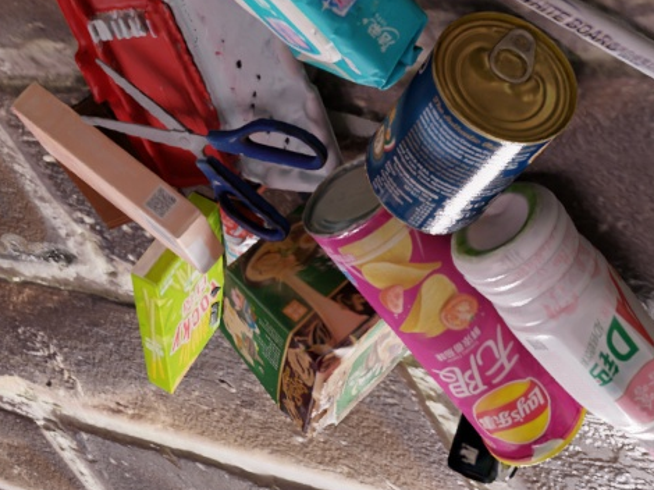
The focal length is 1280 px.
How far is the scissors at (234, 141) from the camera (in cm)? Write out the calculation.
Opposite edges: (99, 61), (309, 170)
Physical span across the view ≈ 14.6 cm
Span in the image = √((309 − 99)² + (170 − 61)²) = 237 px
Distance from the camera = focal length × physical span / span in the image = 1280 × 14.6 / 237 = 78.9 cm
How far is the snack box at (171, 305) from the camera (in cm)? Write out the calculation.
Opposite edges: (197, 193), (168, 392)
Physical span across the view ≈ 15.4 cm
Span in the image = √((197 − 168)² + (392 − 193)²) = 201 px
Distance from the camera = focal length × physical span / span in the image = 1280 × 15.4 / 201 = 98.1 cm
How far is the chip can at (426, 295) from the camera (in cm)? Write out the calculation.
Opposite edges: (331, 175), (558, 451)
Physical span across the view ≈ 21.6 cm
Span in the image = √((558 − 331)² + (451 − 175)²) = 357 px
Distance from the camera = focal length × physical span / span in the image = 1280 × 21.6 / 357 = 77.4 cm
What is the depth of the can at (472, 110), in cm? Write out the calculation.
Opposite edges: (537, 27), (406, 223)
Physical span across the view ≈ 12.4 cm
Span in the image = √((537 − 406)² + (223 − 27)²) = 236 px
Distance from the camera = focal length × physical span / span in the image = 1280 × 12.4 / 236 = 67.3 cm
